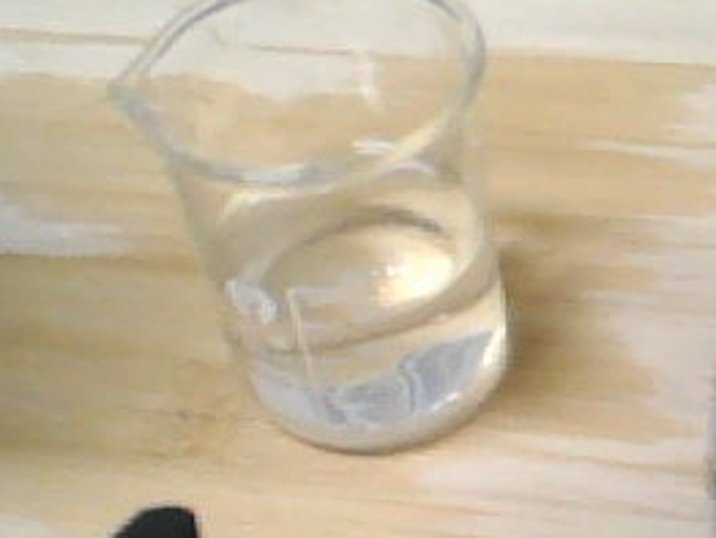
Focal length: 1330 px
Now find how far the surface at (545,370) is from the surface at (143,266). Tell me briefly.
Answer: Going straight from the surface at (143,266) to the surface at (545,370) covers 3.1 in.
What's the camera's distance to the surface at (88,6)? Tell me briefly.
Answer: From the lens, the surface at (88,6) is about 12.5 in away.
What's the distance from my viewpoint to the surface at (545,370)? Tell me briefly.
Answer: The surface at (545,370) sits 8.5 in from the camera.
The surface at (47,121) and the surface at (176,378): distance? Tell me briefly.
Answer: From the surface at (47,121) to the surface at (176,378) it is 3.3 in.
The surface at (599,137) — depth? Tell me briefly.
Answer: The camera sees the surface at (599,137) at a depth of 10.1 in.
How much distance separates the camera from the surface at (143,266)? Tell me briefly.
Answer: The estimated depth of the surface at (143,266) from the camera is 9.8 in.
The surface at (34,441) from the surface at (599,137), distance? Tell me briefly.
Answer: The straight-line distance between the surface at (34,441) and the surface at (599,137) is 4.5 in.
